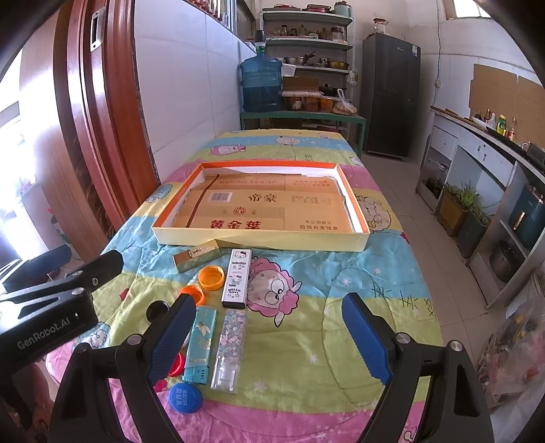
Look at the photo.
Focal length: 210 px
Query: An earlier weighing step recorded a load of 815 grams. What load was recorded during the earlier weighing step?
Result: The recorded load was 815 grams.
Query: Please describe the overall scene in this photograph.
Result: The photograph shows a kitchen or utility area in which a table covered with a colourful, sheep-patterned cloth holds a shallow box and several small objects. Black gripper parts extend into the view from the left and the lower right. Shelves with pots, a dark refrigerator and a counter can be seen in the background.
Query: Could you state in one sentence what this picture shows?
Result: The picture shows a table with a colourful cloth, on which an orange-edged box and an assortment of small items rest in front of black gripper parts, within a kitchen-like room.
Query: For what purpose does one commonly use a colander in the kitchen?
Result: A colander is commonly used to drain water from foods such as pasta or washed vegetables.
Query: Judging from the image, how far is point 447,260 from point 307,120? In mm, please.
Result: approx. 1808 millimeters
